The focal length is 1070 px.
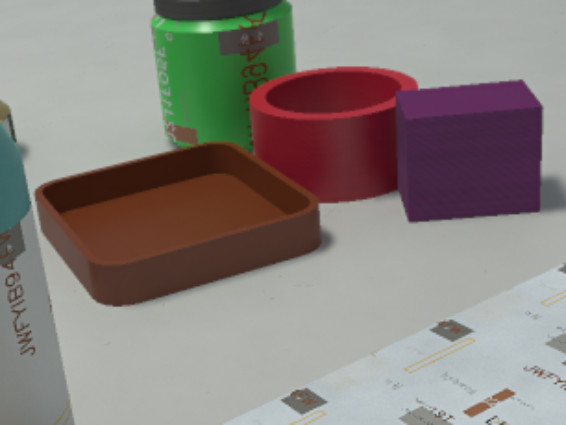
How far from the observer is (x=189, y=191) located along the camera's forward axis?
614 mm

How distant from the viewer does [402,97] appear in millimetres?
566

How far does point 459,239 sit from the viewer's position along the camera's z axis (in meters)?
0.54

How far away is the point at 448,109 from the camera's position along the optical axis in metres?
0.54

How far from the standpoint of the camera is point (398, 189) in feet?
1.96
